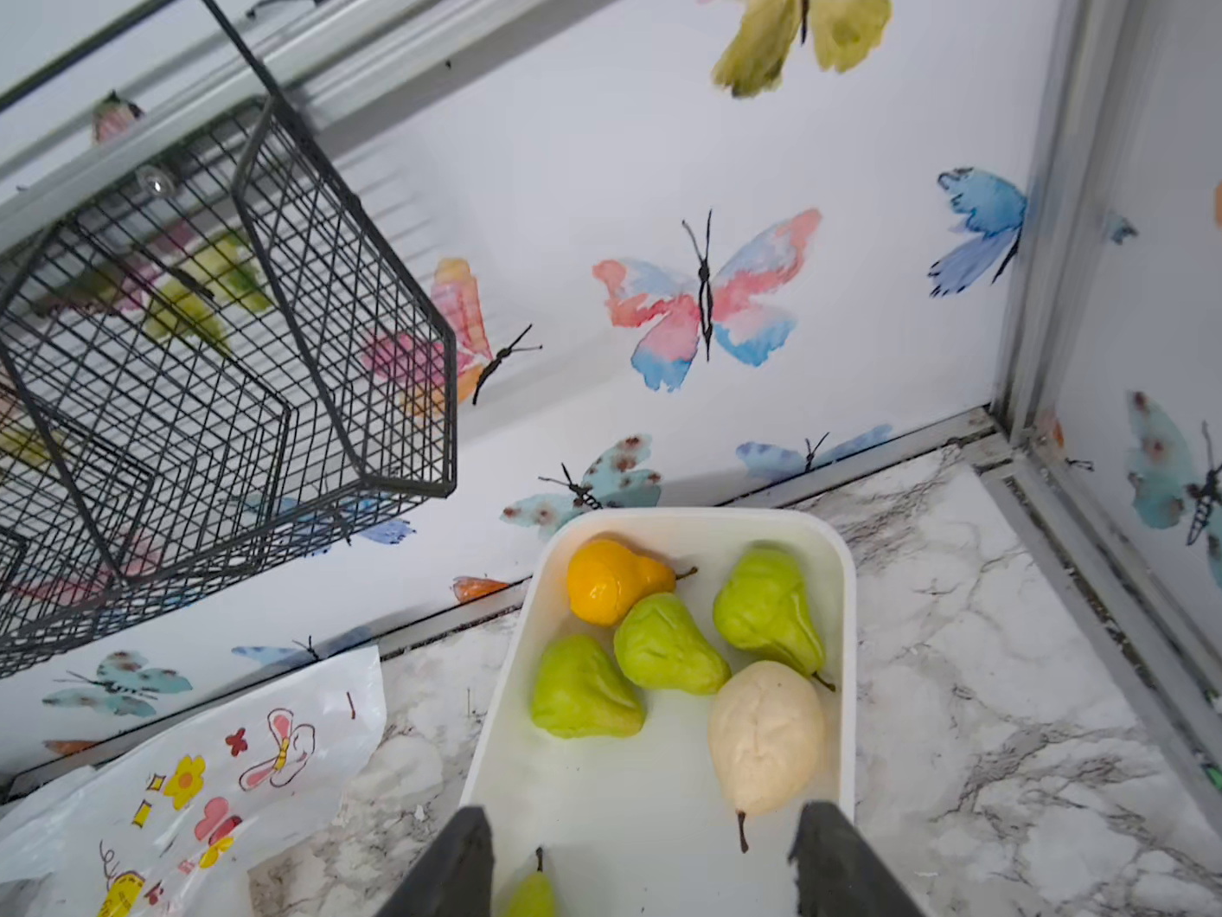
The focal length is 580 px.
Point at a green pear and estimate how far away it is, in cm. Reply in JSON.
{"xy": [586, 700], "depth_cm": 41.9}
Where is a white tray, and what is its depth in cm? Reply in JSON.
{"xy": [679, 913], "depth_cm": 37.8}
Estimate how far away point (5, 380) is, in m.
0.342
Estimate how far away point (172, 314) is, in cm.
32.5
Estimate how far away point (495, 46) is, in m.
0.269
